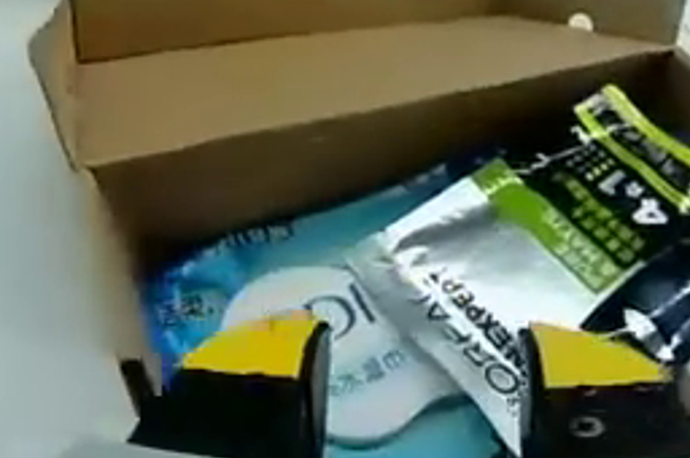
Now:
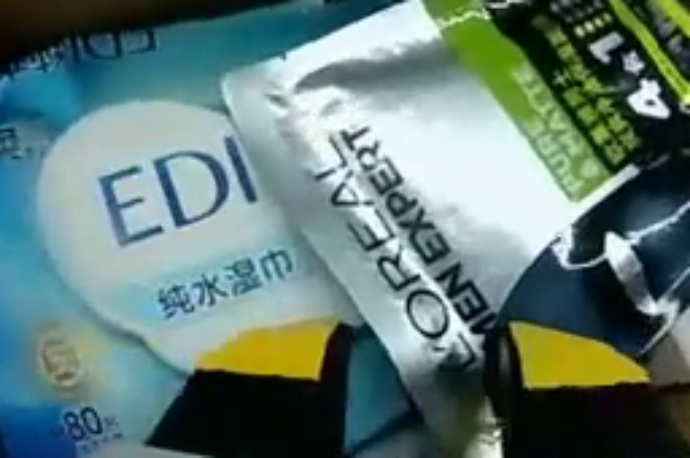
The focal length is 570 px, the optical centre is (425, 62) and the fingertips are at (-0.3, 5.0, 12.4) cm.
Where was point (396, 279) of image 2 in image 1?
[478, 359]
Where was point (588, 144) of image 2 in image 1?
[604, 252]
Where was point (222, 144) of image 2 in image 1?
[347, 289]
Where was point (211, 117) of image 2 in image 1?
[338, 273]
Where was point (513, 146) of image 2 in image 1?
[548, 264]
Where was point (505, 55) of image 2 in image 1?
[535, 205]
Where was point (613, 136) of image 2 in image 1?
[623, 243]
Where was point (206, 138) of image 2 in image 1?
[336, 286]
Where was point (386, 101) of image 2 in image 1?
[456, 249]
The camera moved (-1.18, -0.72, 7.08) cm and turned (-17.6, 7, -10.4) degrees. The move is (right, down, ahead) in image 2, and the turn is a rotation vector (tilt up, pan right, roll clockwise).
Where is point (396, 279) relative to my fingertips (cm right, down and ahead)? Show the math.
Same point in image 1: (478, 359)
Lens distortion: too large to triangulate
Depth by eye ~ 12.7 cm
Right of the camera ~ -0.7 cm
Down from the camera ~ 5.1 cm
From the fingertips = (right, down, depth) - fingertips = (-0.7, 5.1, 12.7) - (-0.3, 5.0, 12.4) = (-0.4, 0.1, 0.3) cm
Between the fingers? yes
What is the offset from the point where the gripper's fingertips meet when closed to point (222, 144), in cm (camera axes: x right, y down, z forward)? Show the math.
Same point in image 1: (347, 289)
Lens distortion: too large to triangulate
Depth by eye ~ 13.1 cm
Right of the camera ~ -4.9 cm
Down from the camera ~ 2.0 cm
From the fingertips = (right, down, depth) - fingertips = (-4.9, 2.0, 13.1) - (-0.3, 5.0, 12.4) = (-4.6, -3.0, 0.7) cm
Between the fingers? no
